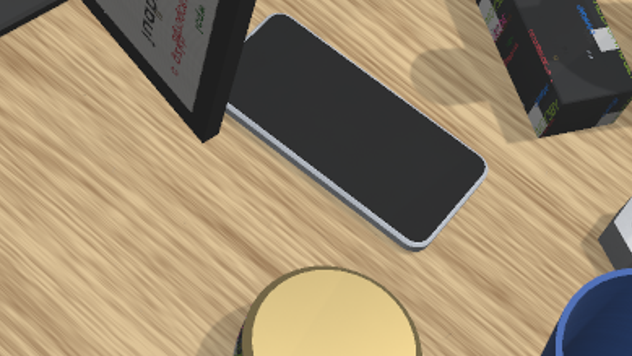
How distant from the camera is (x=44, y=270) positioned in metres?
0.61

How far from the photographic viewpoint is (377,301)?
1.982 feet

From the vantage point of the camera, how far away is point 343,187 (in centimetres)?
66.3

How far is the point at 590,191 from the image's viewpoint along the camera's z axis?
70.4cm
